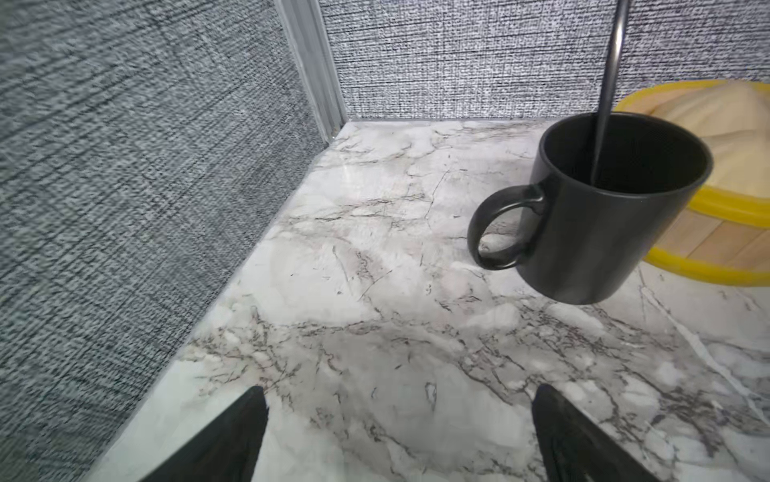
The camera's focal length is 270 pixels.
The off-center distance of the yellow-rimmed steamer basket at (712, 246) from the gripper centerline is twenty-one centimetres right.
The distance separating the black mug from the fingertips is thirteen centimetres.
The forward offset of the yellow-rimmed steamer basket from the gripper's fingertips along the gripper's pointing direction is nine centimetres.
